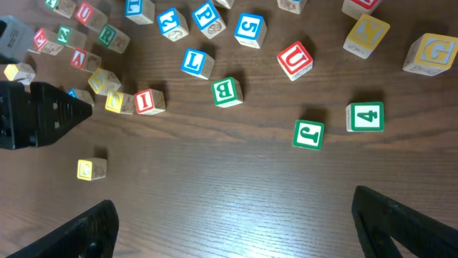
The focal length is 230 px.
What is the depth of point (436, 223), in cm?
6.3
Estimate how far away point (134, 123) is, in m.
0.371
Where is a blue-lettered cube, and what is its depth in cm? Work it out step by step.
Pixel: (197, 61)
Endpoints: (183, 59), (212, 68)
Apparent size = sqrt((212 - 183)^2 + (68 - 59)^2) = 30 px
Actual size ≈ 4.0 cm
Depth = focal length * actual size / apparent size = 230 * 4.0 / 30 = 30.7 cm
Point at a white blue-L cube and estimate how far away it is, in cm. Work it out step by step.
Pixel: (209, 21)
Endpoints: (198, 27), (218, 13)
Apparent size = sqrt((218 - 198)^2 + (27 - 13)^2) = 24 px
Actual size ≈ 3.1 cm
Depth = focal length * actual size / apparent size = 230 * 3.1 / 24 = 29.7 cm
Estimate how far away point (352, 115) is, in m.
0.243
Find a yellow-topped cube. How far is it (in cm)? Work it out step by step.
Pixel: (369, 31)
Endpoints: (354, 28), (378, 44)
Apparent size = sqrt((378 - 354)^2 + (44 - 28)^2) = 29 px
Actual size ≈ 3.0 cm
Depth = focal length * actual size / apparent size = 230 * 3.0 / 29 = 23.8 cm
